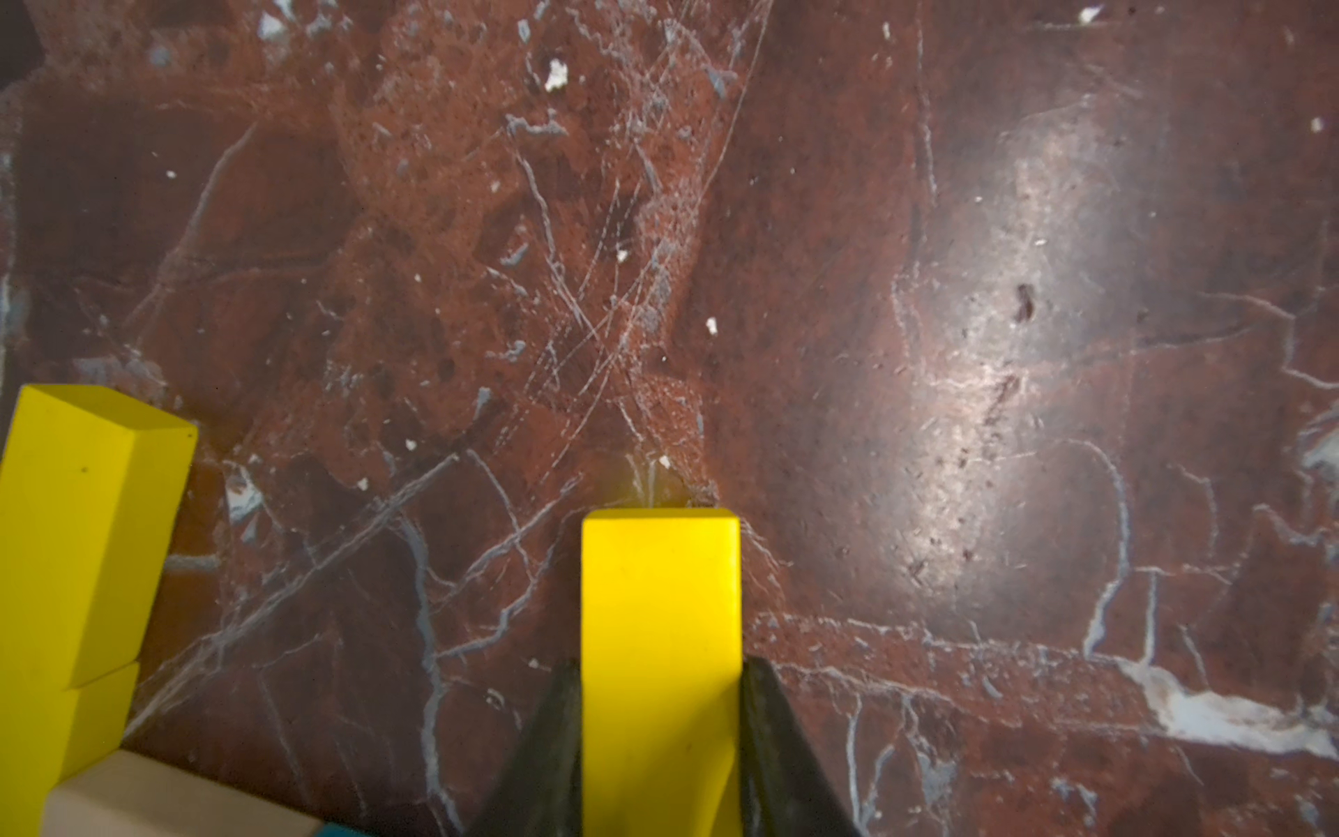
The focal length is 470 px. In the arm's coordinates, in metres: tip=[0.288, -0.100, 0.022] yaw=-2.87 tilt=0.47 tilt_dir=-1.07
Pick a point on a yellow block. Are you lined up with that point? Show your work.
Yellow block: pixel (661, 602)
Where the gripper would land: (667, 682)
Gap right in the image ~ 0.000 m
Gap up in the image ~ 0.019 m
Image right, in the arm's axes = (cos(yaw), sin(yaw)) = (cos(-2.87), sin(-2.87)) = (-0.963, -0.268)
Image up, in the arm's axes = (-sin(yaw), cos(yaw)) = (0.268, -0.963)
Move = gap right * image right + gap up * image up = 0.000 * (-0.963, -0.268) + 0.019 * (0.268, -0.963) = (0.005, -0.018) m
Target = tip + move = (0.288, -0.100) + (0.005, -0.018) = (0.293, -0.118) m
Length of the move = sqrt(0.005**2 + (-0.018)**2) = 0.019 m
Lined up (within 0.02 m)? 0.019 < 0.02, so yes
